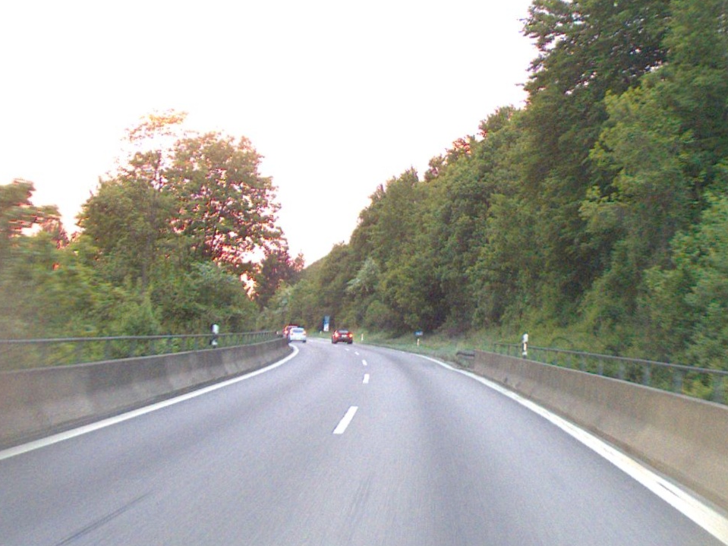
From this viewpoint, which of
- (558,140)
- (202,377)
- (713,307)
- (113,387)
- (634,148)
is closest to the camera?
(113,387)

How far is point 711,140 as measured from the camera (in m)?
53.9

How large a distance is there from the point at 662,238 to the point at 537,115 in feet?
57.1

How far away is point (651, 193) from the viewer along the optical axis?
46099mm

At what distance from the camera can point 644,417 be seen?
53.7 ft

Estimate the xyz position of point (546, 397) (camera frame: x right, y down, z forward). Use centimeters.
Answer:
(398, 257, 2639)

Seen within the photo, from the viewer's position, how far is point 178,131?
249ft

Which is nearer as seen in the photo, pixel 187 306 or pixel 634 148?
pixel 634 148

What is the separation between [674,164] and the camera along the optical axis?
152ft

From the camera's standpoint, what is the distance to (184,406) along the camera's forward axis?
23.4 meters

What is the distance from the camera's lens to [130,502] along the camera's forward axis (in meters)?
11.1

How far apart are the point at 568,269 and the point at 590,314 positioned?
37.4 ft

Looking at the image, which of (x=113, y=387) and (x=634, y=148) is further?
(x=634, y=148)

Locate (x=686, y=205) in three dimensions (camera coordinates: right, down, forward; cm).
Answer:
(1230, -247, 4607)

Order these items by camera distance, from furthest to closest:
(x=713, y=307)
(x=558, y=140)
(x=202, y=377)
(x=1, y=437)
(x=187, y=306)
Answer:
(x=187, y=306)
(x=558, y=140)
(x=713, y=307)
(x=202, y=377)
(x=1, y=437)

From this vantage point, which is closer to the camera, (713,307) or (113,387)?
(113,387)

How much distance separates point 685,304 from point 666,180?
620 centimetres

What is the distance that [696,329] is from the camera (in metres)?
38.6

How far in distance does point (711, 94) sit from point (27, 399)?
36.8 meters

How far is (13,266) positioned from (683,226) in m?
26.6

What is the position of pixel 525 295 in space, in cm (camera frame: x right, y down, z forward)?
(967, 125, 7280)

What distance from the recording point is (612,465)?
46.5 ft

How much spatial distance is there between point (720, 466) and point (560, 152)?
51.1 meters
